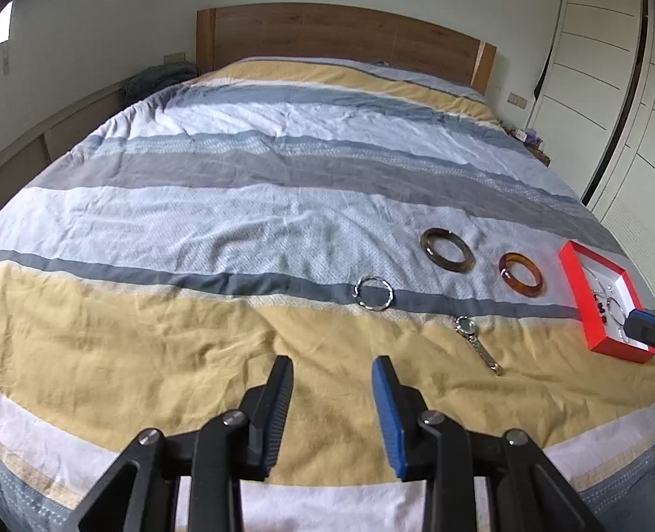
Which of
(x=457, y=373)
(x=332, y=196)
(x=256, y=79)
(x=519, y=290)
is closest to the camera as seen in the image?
(x=457, y=373)

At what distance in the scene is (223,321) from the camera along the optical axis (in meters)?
0.248

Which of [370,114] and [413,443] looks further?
[370,114]

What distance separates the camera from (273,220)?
35.1 centimetres

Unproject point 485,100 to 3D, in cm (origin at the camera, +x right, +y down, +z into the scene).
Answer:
(90.0, -98.8, 128.8)

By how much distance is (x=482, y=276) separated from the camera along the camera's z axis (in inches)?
13.20

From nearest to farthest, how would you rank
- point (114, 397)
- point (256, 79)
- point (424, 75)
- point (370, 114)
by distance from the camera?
point (114, 397), point (370, 114), point (256, 79), point (424, 75)

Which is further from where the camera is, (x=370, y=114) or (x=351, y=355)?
(x=370, y=114)

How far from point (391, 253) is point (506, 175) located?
1.799 ft

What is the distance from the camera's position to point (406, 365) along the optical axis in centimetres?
23.1

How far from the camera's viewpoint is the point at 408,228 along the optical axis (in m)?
0.383

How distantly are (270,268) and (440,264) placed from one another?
205 millimetres

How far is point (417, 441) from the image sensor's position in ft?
0.221

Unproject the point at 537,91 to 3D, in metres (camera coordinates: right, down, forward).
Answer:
(1.522, -1.341, 1.404)

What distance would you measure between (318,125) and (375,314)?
0.572 meters

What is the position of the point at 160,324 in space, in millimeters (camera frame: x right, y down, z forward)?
(-157, 52, 232)

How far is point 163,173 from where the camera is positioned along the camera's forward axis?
43.5cm

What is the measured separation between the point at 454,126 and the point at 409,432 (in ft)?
3.757

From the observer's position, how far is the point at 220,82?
1.061 meters

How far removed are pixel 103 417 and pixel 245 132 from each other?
0.602 m

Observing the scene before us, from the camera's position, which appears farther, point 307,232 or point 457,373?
point 307,232

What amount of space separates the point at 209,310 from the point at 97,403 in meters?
0.144

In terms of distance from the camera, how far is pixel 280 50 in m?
1.352
